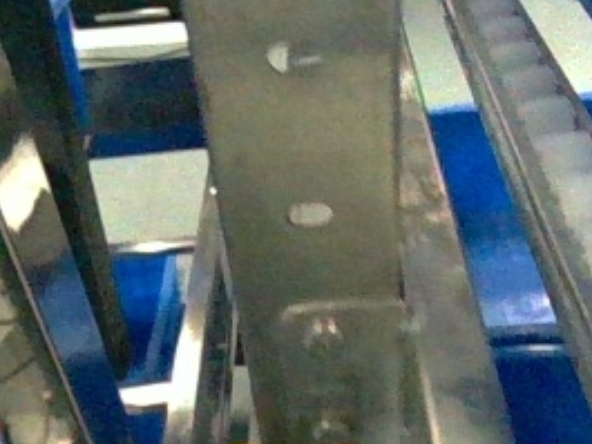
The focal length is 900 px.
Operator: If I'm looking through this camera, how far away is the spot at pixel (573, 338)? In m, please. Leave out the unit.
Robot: 0.344
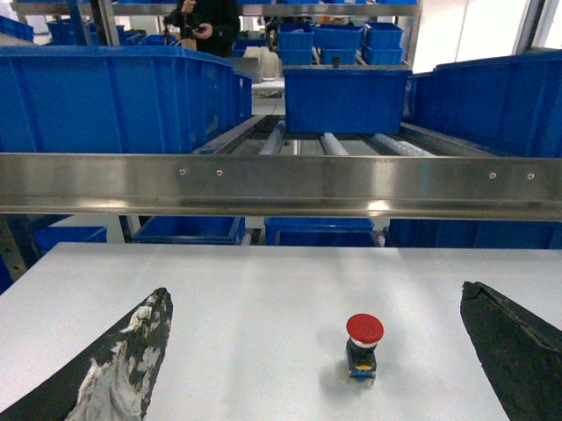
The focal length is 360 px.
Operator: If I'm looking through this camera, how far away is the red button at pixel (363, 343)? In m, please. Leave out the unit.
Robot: 0.356
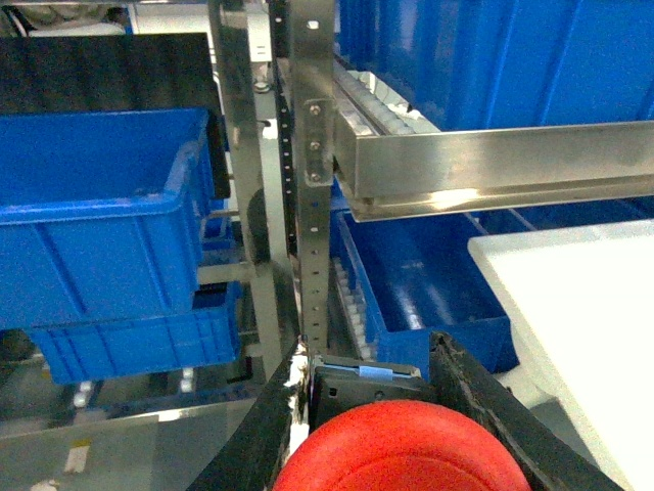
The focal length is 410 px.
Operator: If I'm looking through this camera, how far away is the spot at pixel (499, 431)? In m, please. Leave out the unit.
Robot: 0.066
